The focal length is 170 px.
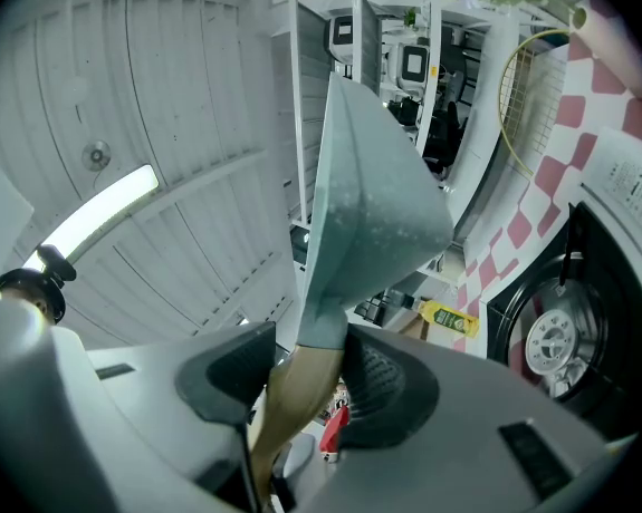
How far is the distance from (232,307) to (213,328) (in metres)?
0.465

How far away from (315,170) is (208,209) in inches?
52.23

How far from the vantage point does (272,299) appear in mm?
4206

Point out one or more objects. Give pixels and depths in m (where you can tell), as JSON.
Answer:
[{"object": "handle", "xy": [304, 389], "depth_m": 0.074}, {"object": "burner", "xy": [555, 345]}]

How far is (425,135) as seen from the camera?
2.432 feet

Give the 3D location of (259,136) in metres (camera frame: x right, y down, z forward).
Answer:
(-0.779, -1.546, 1.787)

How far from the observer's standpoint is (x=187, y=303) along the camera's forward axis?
6.129 feet

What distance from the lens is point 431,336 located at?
1886 millimetres

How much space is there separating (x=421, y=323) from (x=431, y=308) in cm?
232.1

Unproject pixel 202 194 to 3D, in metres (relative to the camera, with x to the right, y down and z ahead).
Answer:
(-1.317, -0.679, 1.553)

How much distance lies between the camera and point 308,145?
1.235 m

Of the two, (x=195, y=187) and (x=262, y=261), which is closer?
(x=195, y=187)

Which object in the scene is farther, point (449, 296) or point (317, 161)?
point (449, 296)

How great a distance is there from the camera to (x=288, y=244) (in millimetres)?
3398

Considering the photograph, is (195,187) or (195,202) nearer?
(195,187)

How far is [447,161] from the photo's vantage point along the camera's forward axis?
125.2 centimetres

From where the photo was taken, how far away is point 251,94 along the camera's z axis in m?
1.397

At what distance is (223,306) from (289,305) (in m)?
2.612
